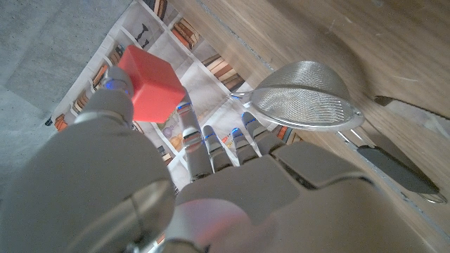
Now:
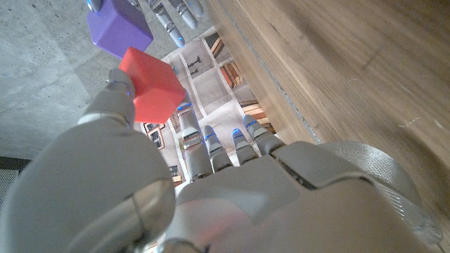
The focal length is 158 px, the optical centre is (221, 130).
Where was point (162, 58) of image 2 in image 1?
[104, 39]
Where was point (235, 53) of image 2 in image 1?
[180, 8]
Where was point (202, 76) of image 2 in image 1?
[155, 45]
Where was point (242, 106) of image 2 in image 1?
[206, 65]
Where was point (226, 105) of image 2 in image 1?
[190, 70]
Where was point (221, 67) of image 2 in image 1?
[172, 29]
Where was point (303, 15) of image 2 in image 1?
out of view
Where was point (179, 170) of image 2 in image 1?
[167, 149]
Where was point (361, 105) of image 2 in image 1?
[295, 24]
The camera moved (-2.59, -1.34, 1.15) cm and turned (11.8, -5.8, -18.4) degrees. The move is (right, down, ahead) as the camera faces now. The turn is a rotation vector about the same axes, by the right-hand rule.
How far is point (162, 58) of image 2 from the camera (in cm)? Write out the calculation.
Match in image 1: (104, 39)
Lens distortion: small, but non-square pixels can throw off triangulation
Depth ≈ 90.0 cm
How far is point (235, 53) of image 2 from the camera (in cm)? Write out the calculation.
Match in image 1: (180, 8)
Lens distortion: small, but non-square pixels can throw off triangulation
Depth ≈ 63.9 cm
